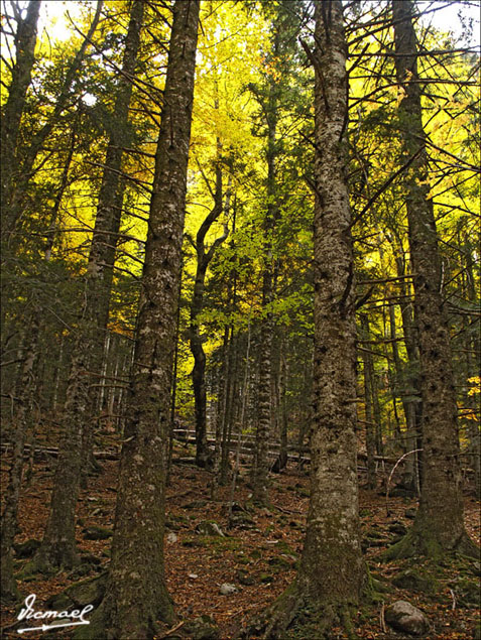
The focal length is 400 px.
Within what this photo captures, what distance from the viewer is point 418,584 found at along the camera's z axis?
4.71 m

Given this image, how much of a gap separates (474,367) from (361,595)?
11693 mm

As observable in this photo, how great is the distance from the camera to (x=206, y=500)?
474 inches

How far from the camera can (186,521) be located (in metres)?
9.84

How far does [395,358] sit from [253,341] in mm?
5870

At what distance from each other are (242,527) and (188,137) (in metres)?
8.57

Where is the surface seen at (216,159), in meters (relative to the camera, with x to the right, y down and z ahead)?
(-0.92, -6.08, 15.09)

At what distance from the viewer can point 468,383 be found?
500 inches

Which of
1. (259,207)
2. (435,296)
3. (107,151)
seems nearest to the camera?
(435,296)

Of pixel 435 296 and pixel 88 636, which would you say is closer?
pixel 88 636

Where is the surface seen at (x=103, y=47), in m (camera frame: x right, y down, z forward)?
(-2.93, -5.82, 8.51)

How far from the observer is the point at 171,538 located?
8.27 metres

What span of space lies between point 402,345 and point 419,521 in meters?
17.8

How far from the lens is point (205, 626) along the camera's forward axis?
4090 mm

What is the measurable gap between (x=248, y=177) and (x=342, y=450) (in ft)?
39.3

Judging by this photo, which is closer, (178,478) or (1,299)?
(1,299)

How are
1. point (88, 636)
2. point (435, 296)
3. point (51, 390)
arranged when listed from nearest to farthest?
1. point (88, 636)
2. point (435, 296)
3. point (51, 390)

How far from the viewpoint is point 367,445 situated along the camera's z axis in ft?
48.9

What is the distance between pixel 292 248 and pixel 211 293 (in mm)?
3362

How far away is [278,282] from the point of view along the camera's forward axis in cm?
1461

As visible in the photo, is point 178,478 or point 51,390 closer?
point 178,478

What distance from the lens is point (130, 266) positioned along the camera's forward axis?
18.2m

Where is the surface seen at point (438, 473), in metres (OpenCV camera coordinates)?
(3.13, 2.43, 6.31)
